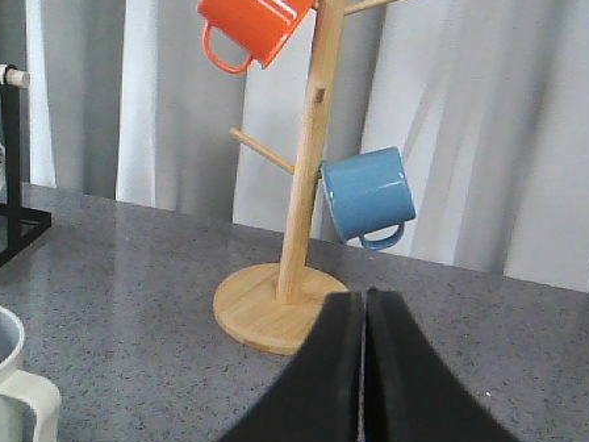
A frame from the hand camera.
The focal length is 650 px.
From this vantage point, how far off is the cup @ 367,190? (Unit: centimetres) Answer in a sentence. The camera sees the cup @ 367,190 at a depth of 53.4cm.
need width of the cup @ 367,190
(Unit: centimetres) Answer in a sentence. The physical width of the cup @ 367,190 comes out to 6.8cm.
